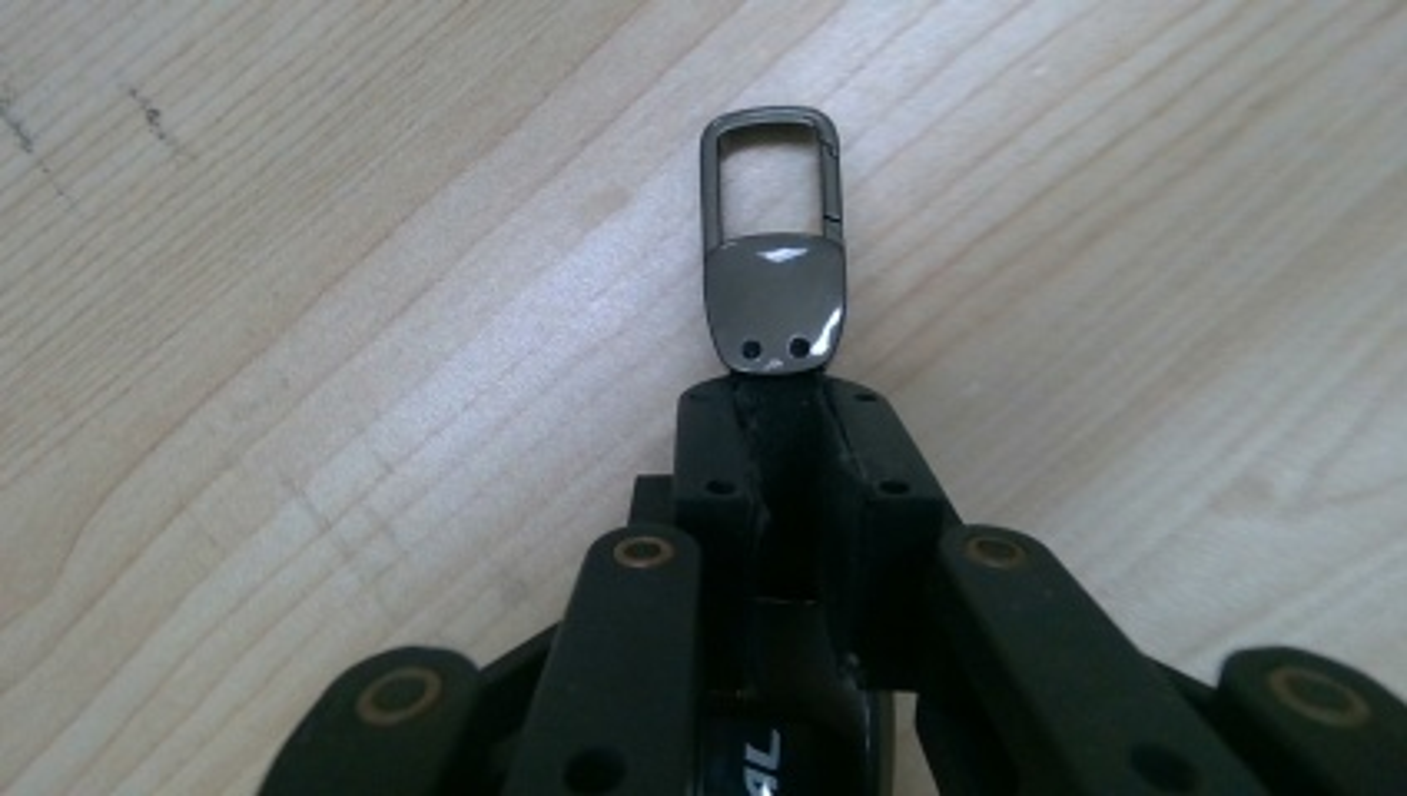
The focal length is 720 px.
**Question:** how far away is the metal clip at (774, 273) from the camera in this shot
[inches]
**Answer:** 3.6

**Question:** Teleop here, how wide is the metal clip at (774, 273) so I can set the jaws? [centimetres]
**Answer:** 1.8

